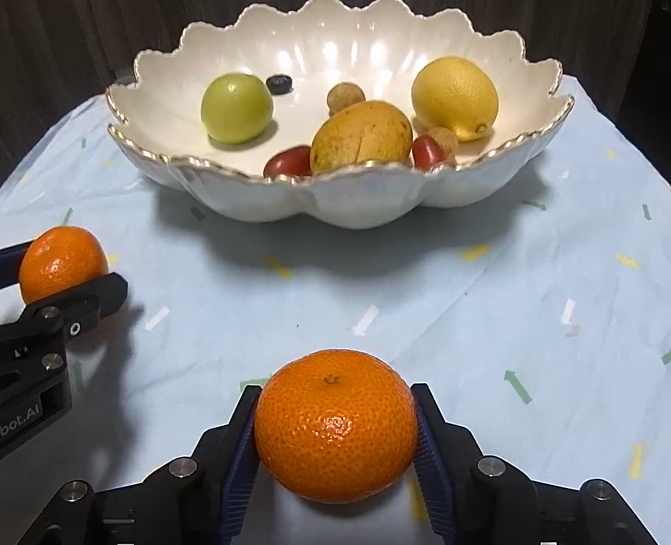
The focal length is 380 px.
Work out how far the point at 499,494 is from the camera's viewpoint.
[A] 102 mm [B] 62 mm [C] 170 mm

B

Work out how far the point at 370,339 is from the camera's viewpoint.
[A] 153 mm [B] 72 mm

A

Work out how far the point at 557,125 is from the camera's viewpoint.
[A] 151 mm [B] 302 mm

A

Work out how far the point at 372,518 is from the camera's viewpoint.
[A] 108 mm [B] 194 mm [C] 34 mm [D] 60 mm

A

